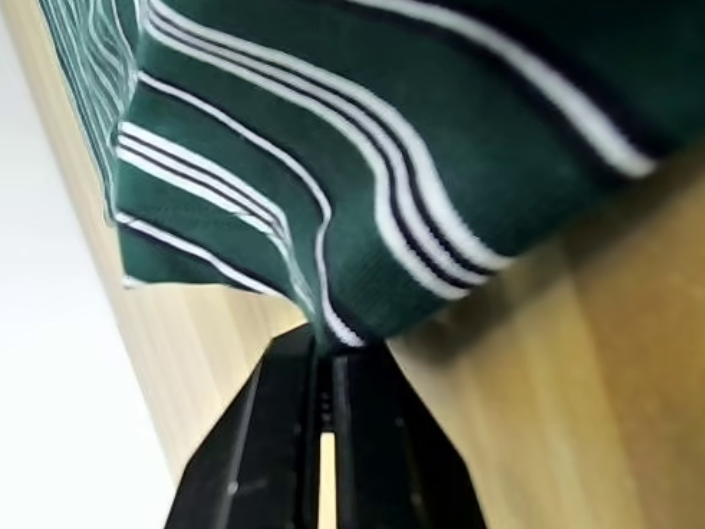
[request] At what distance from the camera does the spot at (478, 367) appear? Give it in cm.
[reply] 8.7
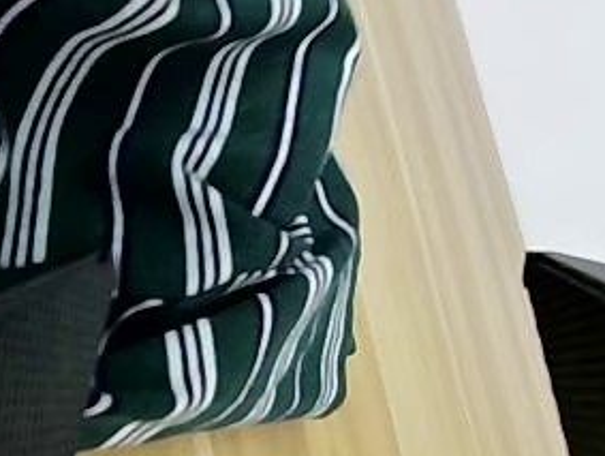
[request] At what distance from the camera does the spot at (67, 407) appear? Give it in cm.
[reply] 8.4
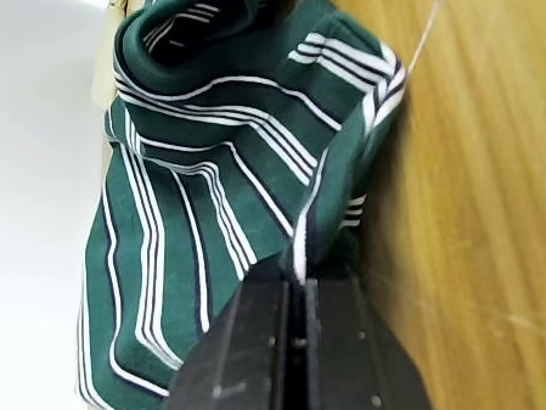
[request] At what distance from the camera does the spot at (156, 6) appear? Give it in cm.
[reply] 13.5
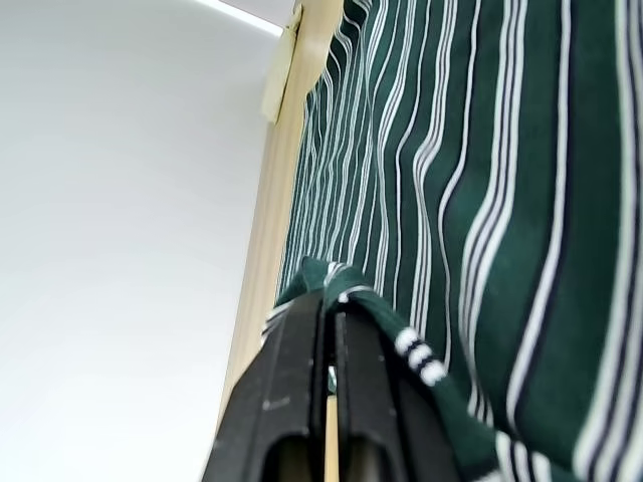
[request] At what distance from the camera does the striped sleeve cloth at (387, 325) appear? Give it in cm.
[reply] 7.2
